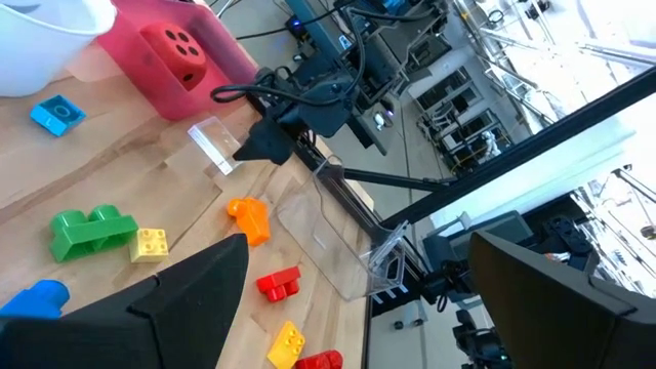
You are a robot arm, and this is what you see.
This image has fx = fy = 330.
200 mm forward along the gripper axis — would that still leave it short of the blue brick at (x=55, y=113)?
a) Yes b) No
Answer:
a
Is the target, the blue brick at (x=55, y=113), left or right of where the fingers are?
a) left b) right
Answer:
a
